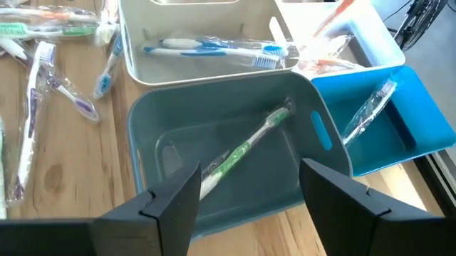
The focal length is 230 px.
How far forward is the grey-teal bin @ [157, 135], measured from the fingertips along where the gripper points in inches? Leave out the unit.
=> 6.0
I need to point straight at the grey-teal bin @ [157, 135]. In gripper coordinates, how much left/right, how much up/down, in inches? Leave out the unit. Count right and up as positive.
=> -3.9, -1.9
